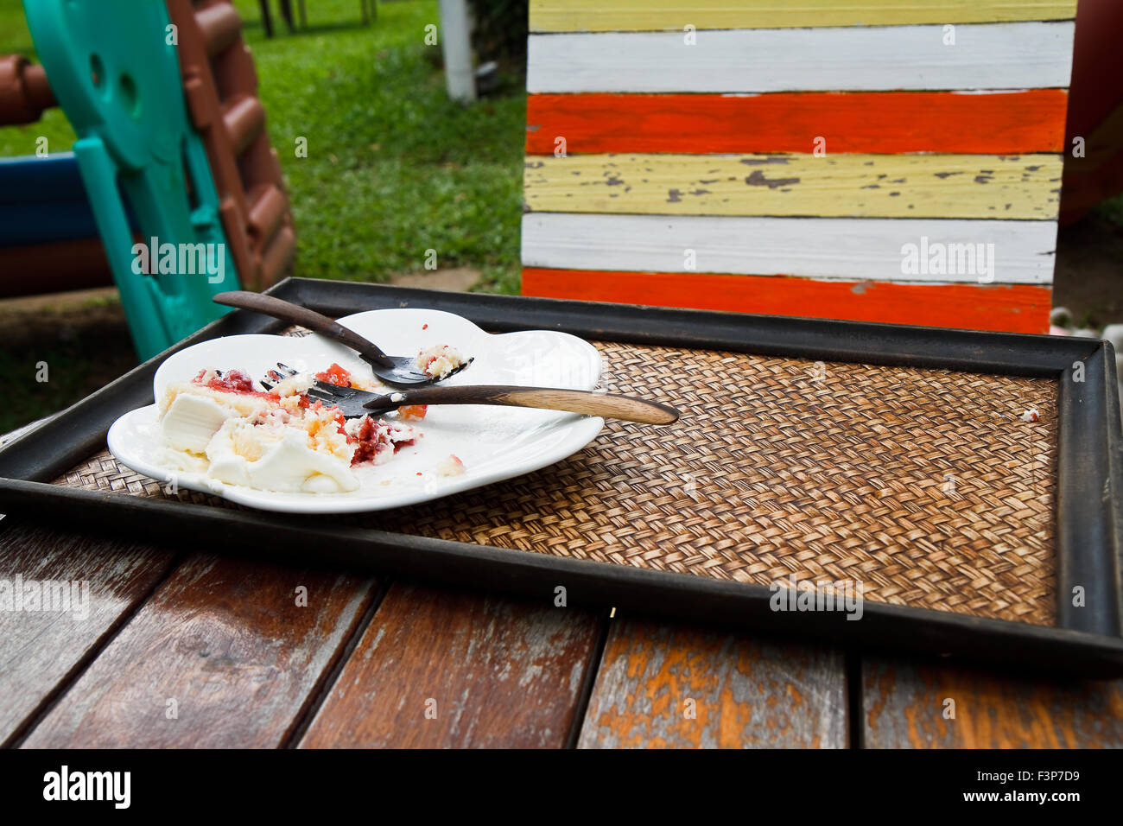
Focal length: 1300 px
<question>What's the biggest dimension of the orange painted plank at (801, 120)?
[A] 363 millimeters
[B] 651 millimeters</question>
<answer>[A]</answer>
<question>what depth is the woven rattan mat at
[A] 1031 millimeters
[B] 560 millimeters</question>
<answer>[B]</answer>
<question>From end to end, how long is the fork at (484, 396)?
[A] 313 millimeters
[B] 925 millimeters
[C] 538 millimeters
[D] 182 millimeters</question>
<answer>[D]</answer>
